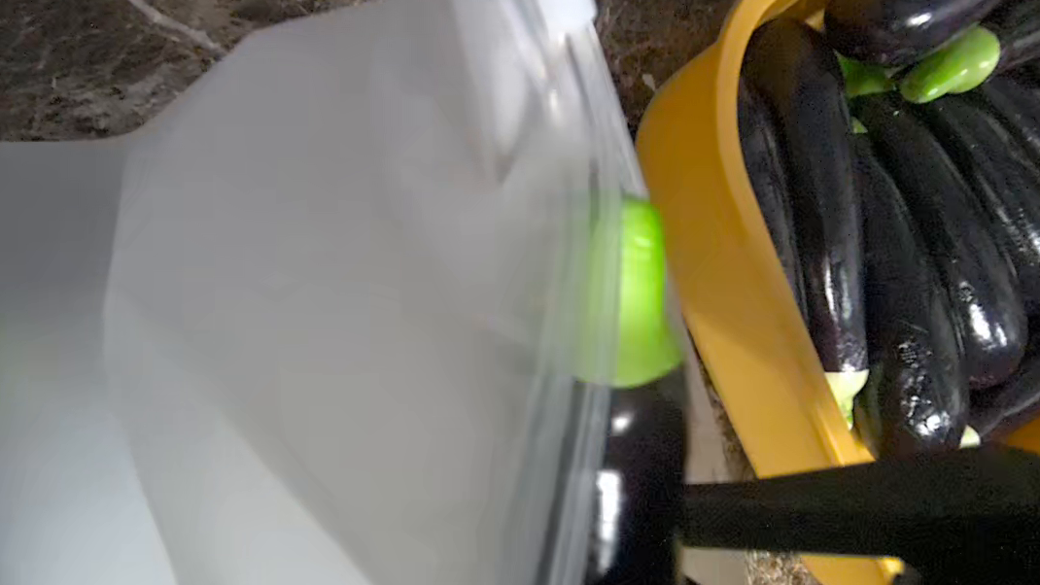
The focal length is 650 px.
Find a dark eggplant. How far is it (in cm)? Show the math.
Position in the image: (950, 221)
Opposite edges: (895, 97), (1010, 373)
Span in pixels = √((1010 - 895)² + (373 - 97)²) = 299 px
Physical span ≈ 12.4 cm
Distance from the camera = focal length · physical span / span in pixels = 650 · 12.4 / 299 = 27.0 cm
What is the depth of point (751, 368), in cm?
22.4
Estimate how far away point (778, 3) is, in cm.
21.6
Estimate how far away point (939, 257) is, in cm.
27.7
